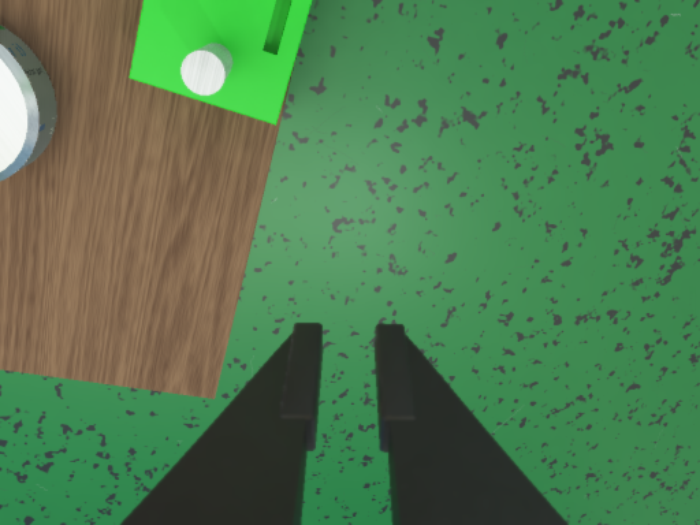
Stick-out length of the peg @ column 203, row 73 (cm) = 6.0
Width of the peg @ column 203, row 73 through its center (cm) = 1.6
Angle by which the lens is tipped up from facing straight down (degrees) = 26
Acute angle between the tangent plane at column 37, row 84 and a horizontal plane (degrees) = 89
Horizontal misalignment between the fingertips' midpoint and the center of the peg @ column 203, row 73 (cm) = 5.6
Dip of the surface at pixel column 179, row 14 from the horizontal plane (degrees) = 0
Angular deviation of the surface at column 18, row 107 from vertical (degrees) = 89
